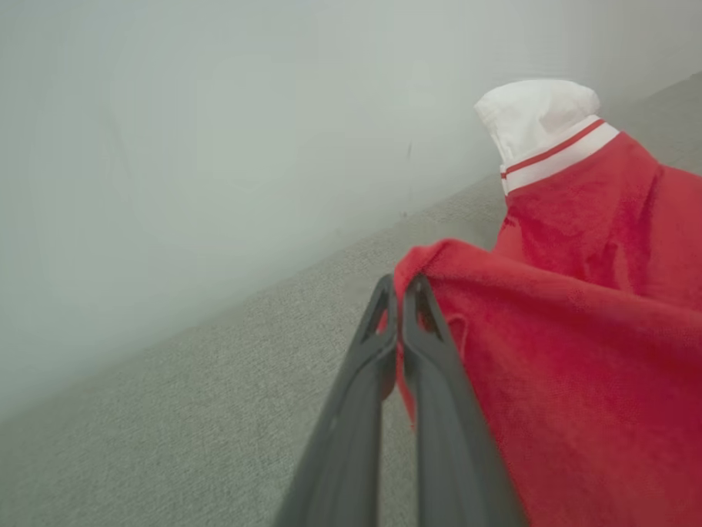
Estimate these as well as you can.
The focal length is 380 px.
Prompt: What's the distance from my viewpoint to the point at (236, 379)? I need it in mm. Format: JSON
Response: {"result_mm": 240}

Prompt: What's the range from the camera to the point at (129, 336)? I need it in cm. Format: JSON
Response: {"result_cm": 44.7}

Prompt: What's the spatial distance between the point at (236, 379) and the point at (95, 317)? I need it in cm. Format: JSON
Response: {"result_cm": 27.1}

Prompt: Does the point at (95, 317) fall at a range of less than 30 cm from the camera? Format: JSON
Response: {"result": false}

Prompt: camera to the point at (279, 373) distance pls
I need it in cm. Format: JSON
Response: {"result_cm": 23.1}

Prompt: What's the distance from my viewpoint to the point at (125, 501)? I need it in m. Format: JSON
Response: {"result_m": 0.196}

